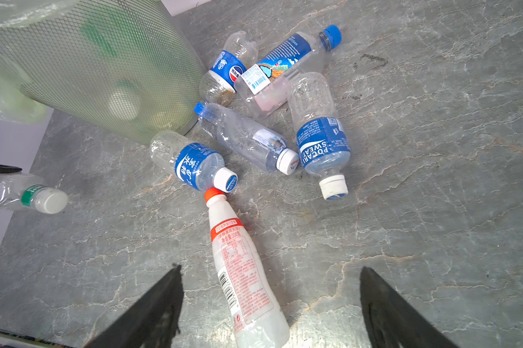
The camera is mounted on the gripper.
If the photo were flipped upside down, which of the red-capped white bottle at (x=262, y=330) or the red cap at (x=213, y=191) would end up nearer the top edge? The red-capped white bottle
If you spun the picture half a turn, which of the red-capped white bottle at (x=262, y=330) or the red cap at (x=213, y=191) would sit lower in the frame? The red cap
If a second camera were placed far out along the first camera's view direction, facing back at it, which object would it see as more distant, the red-capped white bottle at (x=262, y=330) or the red cap at (x=213, y=191)? The red-capped white bottle
If the arm drove the camera straight at either of the red-capped white bottle at (x=262, y=330) or the red cap at (x=213, y=191) at the same speed, which would leave less time to stop before impact? The red-capped white bottle
If the gripper pushed the red cap at (x=213, y=191) sideways away from itself, which way would the red cap at (x=213, y=191) slide, right or left, from the camera's view? Left
